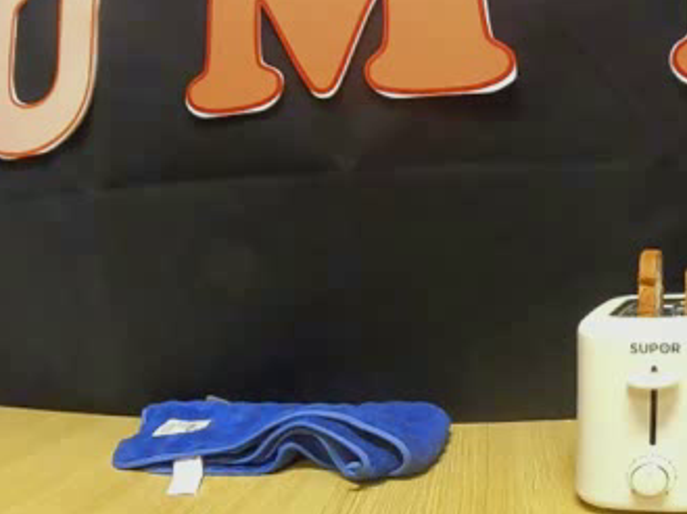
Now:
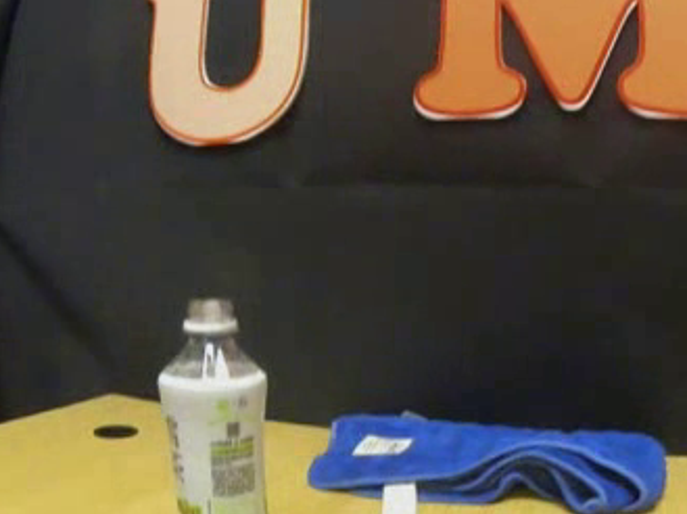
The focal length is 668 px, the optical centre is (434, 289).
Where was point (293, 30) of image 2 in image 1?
[85, 44]
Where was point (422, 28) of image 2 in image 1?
[193, 33]
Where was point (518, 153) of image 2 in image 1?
[282, 142]
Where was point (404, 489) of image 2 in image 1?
[191, 464]
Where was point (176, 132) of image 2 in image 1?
out of view
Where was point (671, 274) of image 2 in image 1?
[428, 247]
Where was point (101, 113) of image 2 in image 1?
out of view
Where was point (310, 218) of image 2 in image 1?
[105, 220]
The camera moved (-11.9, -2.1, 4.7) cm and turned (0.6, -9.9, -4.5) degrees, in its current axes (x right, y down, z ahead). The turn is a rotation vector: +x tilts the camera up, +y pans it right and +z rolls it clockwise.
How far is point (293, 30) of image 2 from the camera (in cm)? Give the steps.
In image 1: (85, 44)
Lens distortion: too large to triangulate
Depth ≈ 75.6 cm
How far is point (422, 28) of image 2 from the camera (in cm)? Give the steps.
In image 1: (193, 33)
Lens distortion: too large to triangulate
Depth ≈ 69.7 cm
